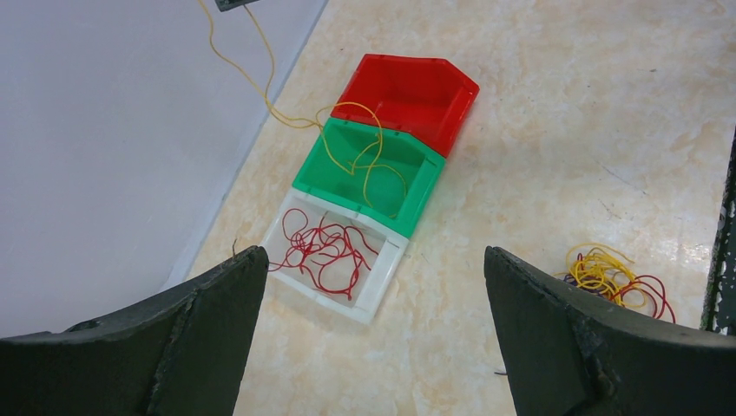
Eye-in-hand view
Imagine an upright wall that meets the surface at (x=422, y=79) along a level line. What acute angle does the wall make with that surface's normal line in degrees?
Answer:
81°.
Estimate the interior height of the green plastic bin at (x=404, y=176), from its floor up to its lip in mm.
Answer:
76 mm.
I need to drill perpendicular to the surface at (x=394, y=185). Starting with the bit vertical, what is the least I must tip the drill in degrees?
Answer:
1°.
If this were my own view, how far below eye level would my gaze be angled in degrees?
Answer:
55°.
